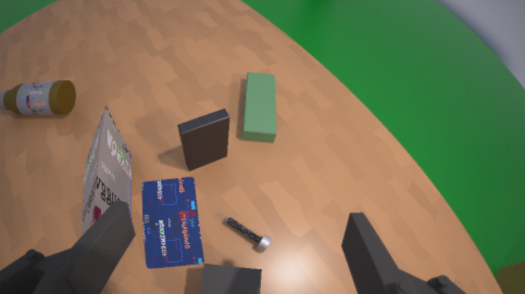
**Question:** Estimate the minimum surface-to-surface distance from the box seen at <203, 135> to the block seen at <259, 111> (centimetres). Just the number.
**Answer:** 2

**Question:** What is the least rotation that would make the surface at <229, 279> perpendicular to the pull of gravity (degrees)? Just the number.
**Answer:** 0

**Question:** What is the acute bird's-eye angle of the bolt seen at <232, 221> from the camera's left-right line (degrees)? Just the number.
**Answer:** 32

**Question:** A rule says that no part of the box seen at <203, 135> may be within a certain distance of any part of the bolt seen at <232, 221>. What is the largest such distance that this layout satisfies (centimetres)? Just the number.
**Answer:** 6

